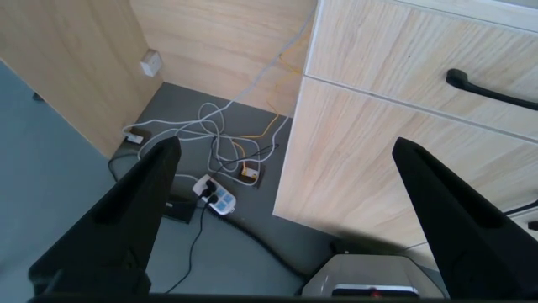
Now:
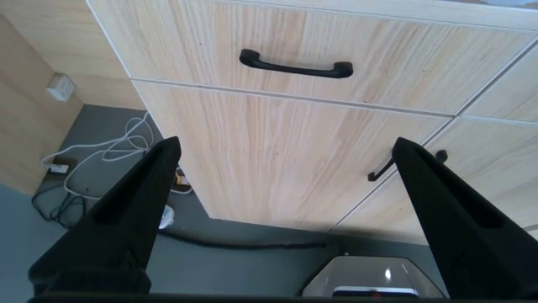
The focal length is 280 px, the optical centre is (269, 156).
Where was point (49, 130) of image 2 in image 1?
[133, 102]
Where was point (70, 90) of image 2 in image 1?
[157, 67]
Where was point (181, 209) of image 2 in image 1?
[242, 199]
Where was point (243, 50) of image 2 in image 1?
[452, 70]
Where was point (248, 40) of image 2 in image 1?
[466, 61]
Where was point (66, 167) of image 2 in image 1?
[141, 138]
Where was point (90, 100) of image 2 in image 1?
[171, 79]
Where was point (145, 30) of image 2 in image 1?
[361, 35]
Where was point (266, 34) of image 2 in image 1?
[493, 58]
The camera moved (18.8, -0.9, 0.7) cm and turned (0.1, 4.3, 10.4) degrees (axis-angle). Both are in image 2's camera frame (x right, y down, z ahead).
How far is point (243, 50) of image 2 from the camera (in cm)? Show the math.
Same point in image 1: (452, 70)
Lens distortion: small
Corrected for the turn = (452, 70) rotated by (-0.1, -4.3, -10.4) degrees = (406, 46)
Shift in x = 406 - 243 = 163 px
Pixels from centre = 406 - 269 = 137 px
Depth = (focal length * move right - pixels from centre * move ahead) / shift = (280 * 18.8 - 137 * 0.7) / 163 = (5264 - 95.9) / 163 = 5168.1 / 163 = 31.7 cm
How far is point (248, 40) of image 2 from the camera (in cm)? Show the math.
Same point in image 1: (466, 61)
Lens distortion: small
Corrected for the turn = (466, 61) rotated by (-0.1, -4.3, -10.4) degrees = (417, 35)
Shift in x = 417 - 248 = 169 px
Pixels from centre = 417 - 269 = 148 px
Depth = (focal length * move right - pixels from centre * move ahead) / shift = (280 * 18.8 - 148 * 0.7) / 169 = (5264 - 103.6) / 169 = 5160.4 / 169 = 30.5 cm
